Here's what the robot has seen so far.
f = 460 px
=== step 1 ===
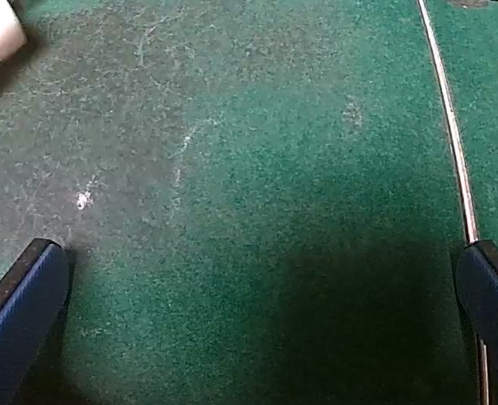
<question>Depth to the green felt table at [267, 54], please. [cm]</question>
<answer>14.8</answer>
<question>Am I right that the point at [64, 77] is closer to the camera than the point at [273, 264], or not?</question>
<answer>No</answer>
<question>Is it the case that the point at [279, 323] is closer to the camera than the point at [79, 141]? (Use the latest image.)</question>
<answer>Yes</answer>
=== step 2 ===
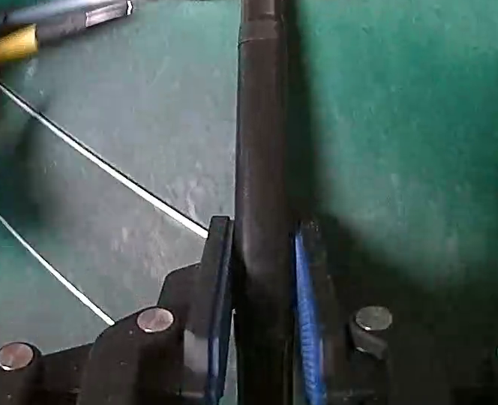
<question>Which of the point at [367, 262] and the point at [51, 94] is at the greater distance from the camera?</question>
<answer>point at [51, 94]</answer>
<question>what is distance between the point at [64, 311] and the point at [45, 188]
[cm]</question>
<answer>4.7</answer>
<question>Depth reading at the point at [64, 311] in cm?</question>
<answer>15.6</answer>
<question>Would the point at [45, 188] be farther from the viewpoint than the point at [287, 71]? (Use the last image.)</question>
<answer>Yes</answer>
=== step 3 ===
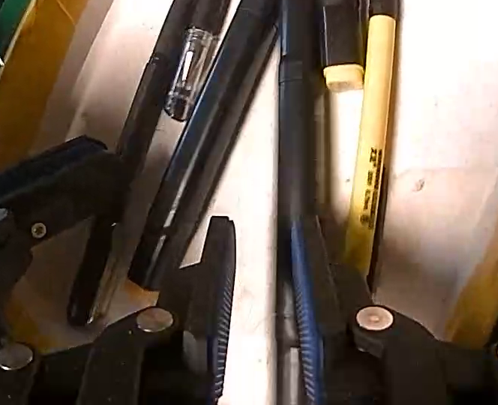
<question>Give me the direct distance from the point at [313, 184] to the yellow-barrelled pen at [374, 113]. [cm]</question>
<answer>2.9</answer>
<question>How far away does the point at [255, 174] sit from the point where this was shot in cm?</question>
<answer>15.7</answer>
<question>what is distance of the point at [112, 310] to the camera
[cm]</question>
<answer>17.9</answer>
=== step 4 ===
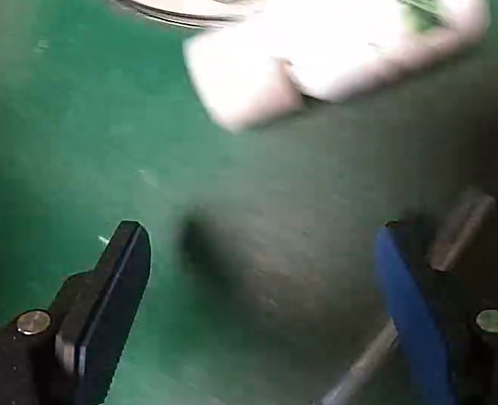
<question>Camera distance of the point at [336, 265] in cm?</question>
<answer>13.2</answer>
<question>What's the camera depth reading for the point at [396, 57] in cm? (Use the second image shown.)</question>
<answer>12.8</answer>
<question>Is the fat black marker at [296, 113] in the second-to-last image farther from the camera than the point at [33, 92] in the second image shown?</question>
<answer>No</answer>
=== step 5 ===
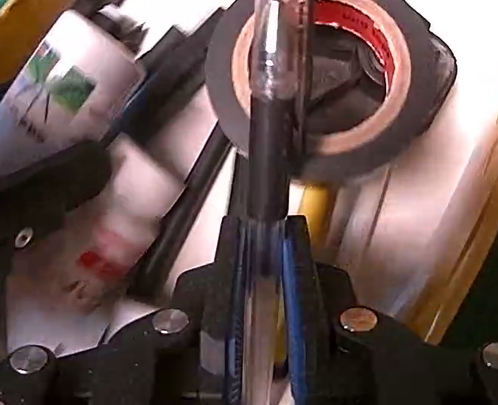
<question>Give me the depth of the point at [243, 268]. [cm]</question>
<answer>10.5</answer>
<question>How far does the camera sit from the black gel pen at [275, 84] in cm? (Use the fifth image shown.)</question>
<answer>9.3</answer>
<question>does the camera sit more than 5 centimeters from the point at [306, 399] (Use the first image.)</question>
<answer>Yes</answer>
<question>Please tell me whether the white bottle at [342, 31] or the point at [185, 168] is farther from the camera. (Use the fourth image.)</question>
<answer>point at [185, 168]</answer>
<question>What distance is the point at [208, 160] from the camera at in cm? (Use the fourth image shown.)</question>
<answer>14.7</answer>
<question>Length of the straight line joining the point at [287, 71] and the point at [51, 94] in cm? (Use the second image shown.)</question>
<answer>10.1</answer>
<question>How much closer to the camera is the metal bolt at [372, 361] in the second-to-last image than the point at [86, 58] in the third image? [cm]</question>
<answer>7.1</answer>
